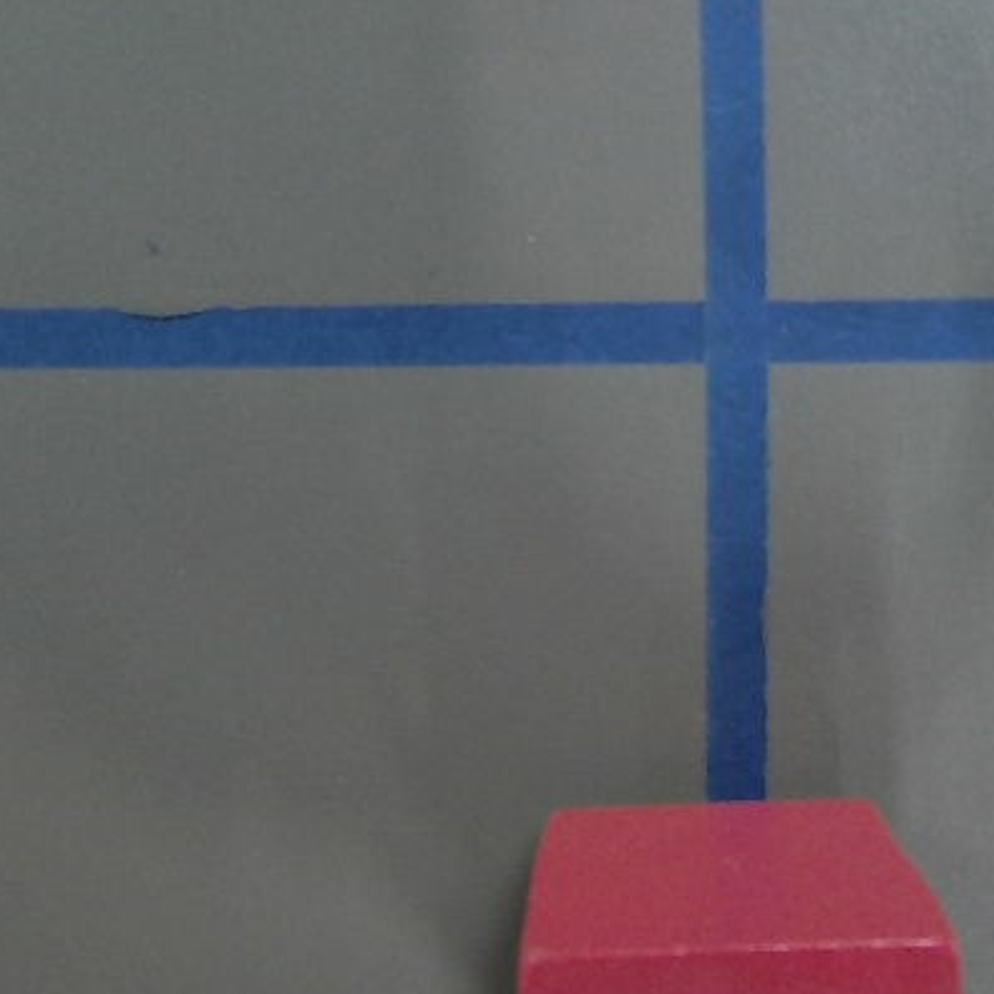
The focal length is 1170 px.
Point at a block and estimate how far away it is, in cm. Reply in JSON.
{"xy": [713, 947], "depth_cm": 14.5}
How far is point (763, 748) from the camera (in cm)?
19.2
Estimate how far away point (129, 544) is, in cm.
19.8
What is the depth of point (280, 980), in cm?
19.7
